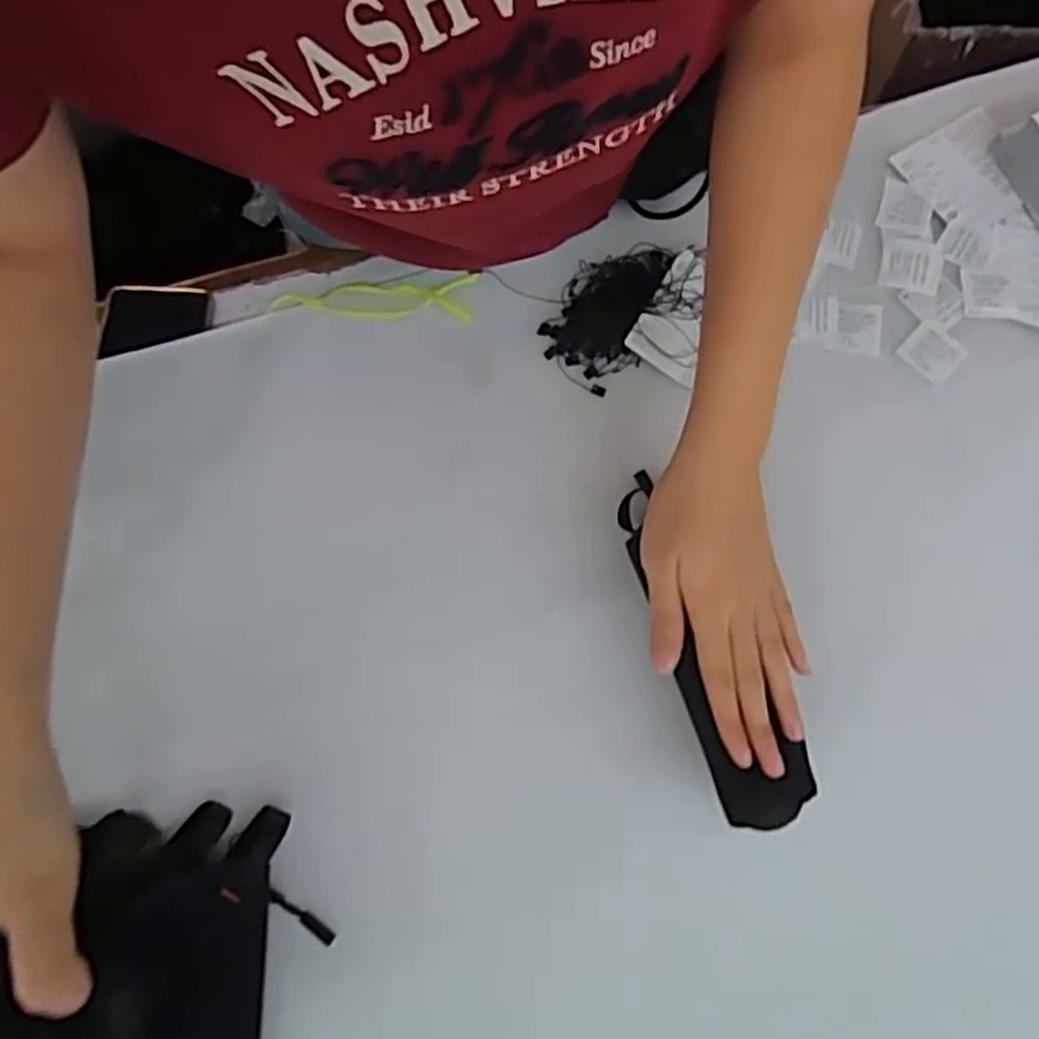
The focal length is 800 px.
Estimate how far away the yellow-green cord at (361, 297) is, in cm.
59.2
